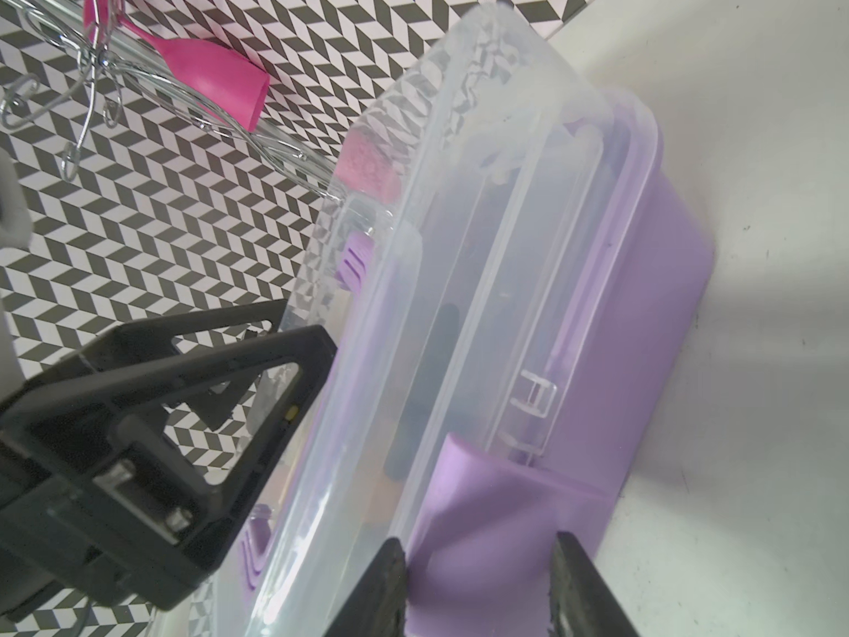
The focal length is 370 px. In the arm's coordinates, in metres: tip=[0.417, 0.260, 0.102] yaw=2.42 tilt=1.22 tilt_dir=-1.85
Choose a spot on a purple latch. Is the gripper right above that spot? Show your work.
Purple latch: pixel (483, 505)
Going straight down, the gripper lands at: (457, 553)
Gap right in the image ≈ 0.015 m
Gap up in the image ≈ 0.009 m
Image right, in the arm's axes = (cos(yaw), sin(yaw)) = (cos(2.42), sin(2.42)) = (-0.751, 0.661)
Image up, in the arm's axes = (-sin(yaw), cos(yaw)) = (-0.661, -0.751)
Move = gap right × image right + gap up × image up = 0.015 × (-0.751, 0.661) + 0.009 × (-0.661, -0.751) = (-0.017, 0.003) m
Target = tip + move = (0.417, 0.260) + (-0.017, 0.003) = (0.400, 0.263) m
Distance to move = √((-0.017)² + 0.003²) = 0.017 m
Lined up (within 0.02 m)? 0.017 < 0.02, so yes
